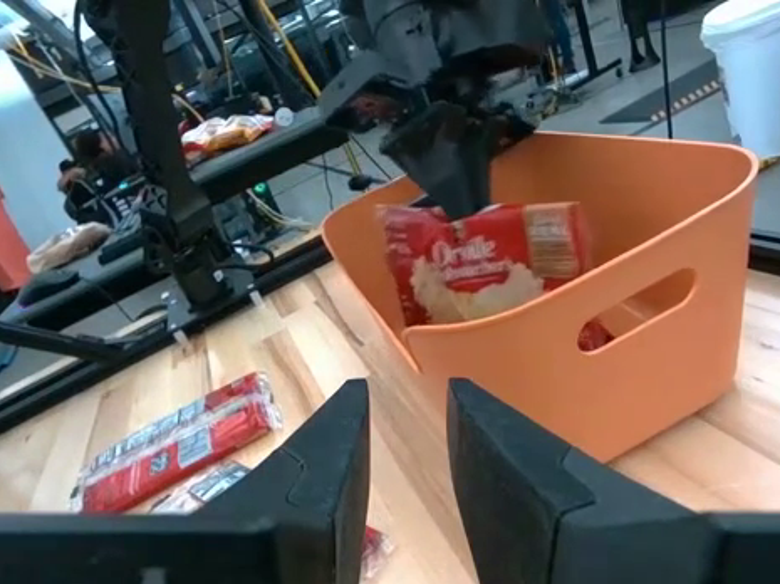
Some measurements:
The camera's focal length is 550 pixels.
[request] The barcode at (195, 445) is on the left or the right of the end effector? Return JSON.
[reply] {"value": "left"}
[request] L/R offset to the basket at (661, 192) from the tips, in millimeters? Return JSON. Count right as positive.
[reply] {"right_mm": 157}
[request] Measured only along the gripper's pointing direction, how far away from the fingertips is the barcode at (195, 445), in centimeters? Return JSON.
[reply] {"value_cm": 27.1}
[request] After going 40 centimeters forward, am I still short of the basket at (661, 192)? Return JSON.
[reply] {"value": false}
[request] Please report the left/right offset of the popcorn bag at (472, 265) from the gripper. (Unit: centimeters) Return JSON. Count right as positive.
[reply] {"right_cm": 5.3}
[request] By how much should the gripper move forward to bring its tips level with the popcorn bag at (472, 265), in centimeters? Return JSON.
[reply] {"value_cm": 21.1}
